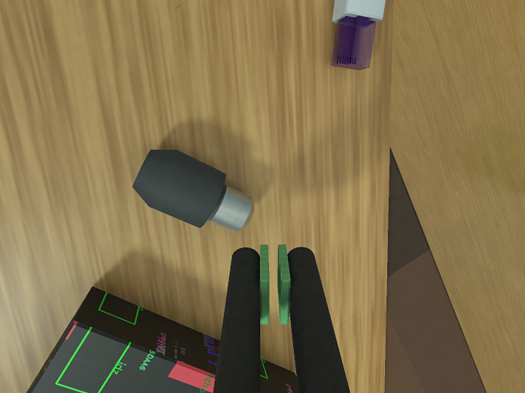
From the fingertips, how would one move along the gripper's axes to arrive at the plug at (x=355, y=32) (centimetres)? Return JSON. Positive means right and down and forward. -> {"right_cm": 2.8, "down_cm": -6.4, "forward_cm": 4.0}
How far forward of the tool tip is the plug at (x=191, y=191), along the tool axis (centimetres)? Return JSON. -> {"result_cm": 1.0}
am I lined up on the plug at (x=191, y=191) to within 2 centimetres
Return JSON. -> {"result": false}
